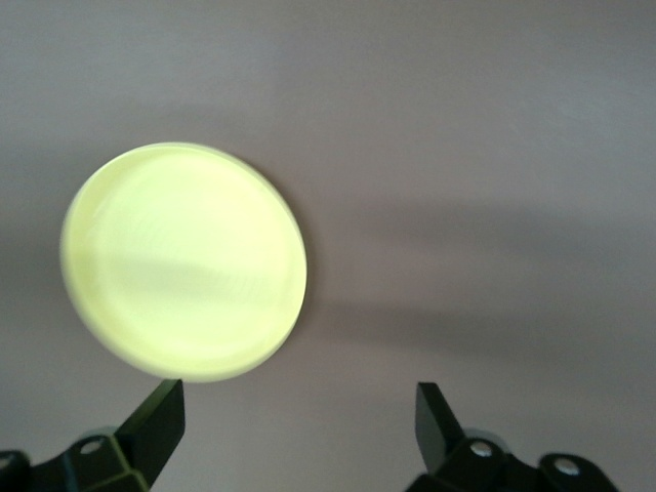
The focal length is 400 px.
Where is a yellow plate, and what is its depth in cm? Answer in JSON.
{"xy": [186, 269], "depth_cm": 30.6}
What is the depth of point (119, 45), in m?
0.269
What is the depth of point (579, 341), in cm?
30.9
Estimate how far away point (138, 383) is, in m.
0.336
